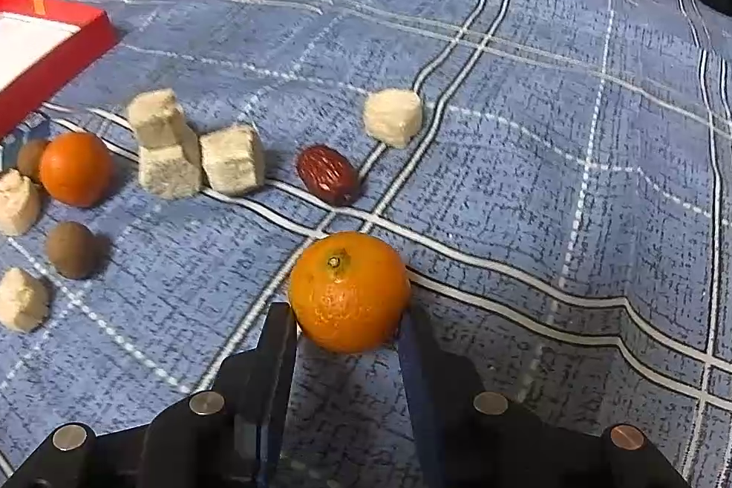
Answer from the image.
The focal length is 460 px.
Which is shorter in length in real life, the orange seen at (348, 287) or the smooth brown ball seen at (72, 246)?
the smooth brown ball
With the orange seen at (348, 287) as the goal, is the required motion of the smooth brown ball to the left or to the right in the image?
right
